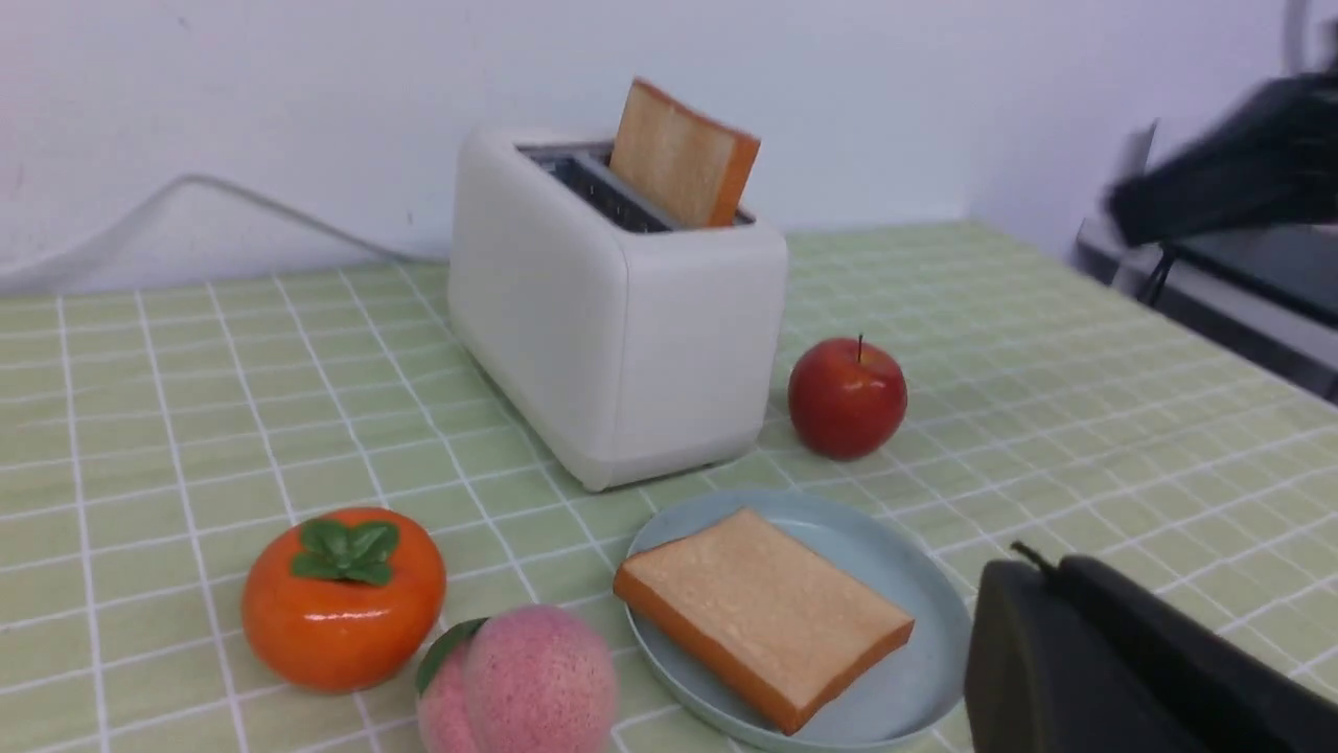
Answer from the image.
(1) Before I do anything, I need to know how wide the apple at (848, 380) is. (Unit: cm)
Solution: About 7.8 cm.
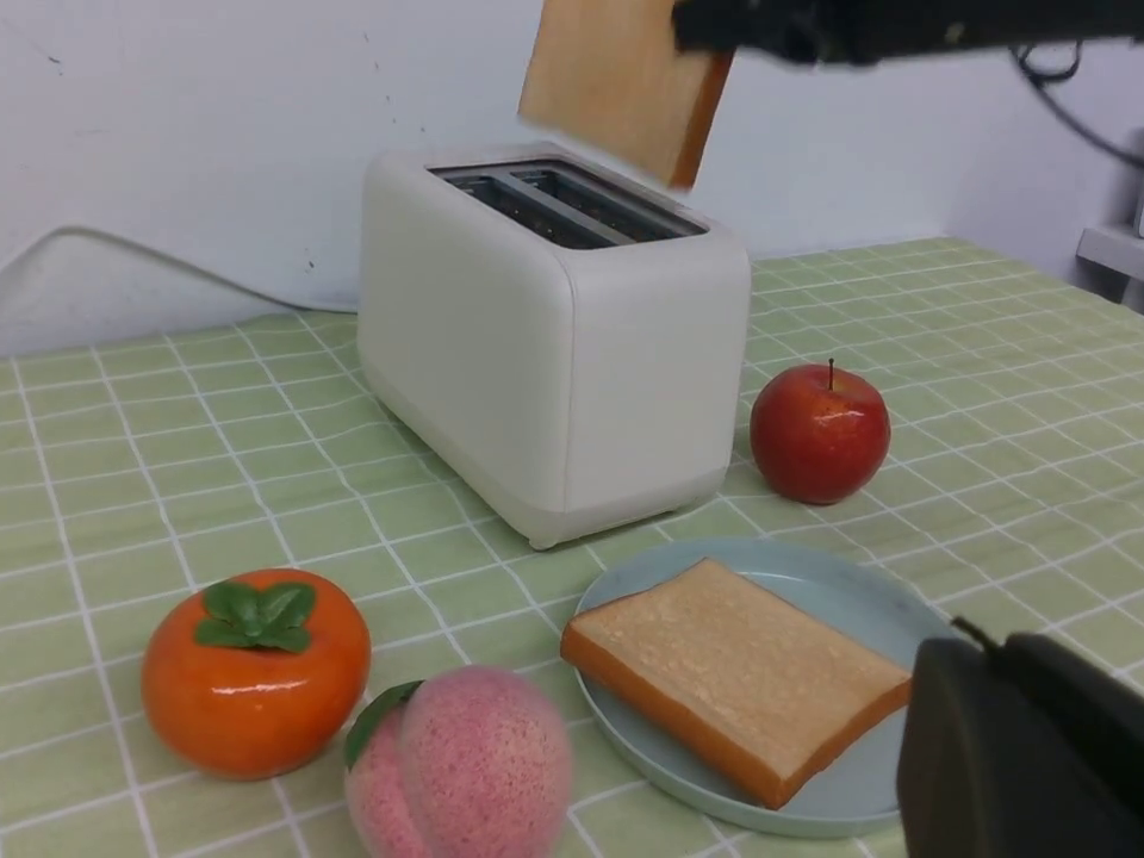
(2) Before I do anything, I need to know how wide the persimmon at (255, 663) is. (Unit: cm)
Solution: About 8.5 cm.
